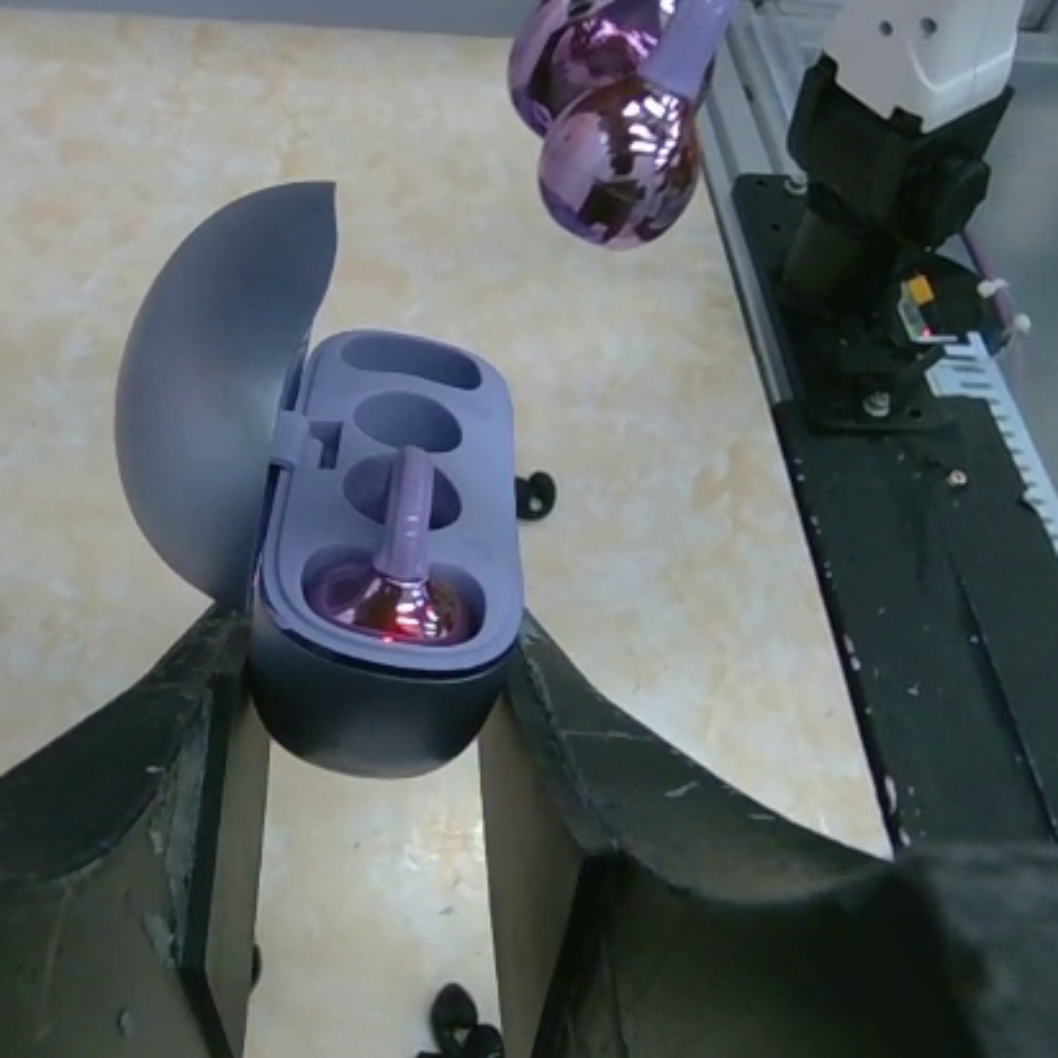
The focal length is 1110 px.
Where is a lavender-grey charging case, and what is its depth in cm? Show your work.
Location: (265, 427)
Edge pixels: (187, 240), (487, 715)
Size in pixels = √((487 − 187)² + (715 − 240)²) = 562 px
Actual size ≈ 6.1 cm
Depth = focal length × actual size ÷ size in pixels = 1110 × 6.1 ÷ 562 = 12.0 cm
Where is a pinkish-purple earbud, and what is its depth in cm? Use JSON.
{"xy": [620, 145], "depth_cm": 8.7}
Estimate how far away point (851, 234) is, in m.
0.557
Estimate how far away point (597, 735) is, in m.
0.096
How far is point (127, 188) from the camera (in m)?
0.641
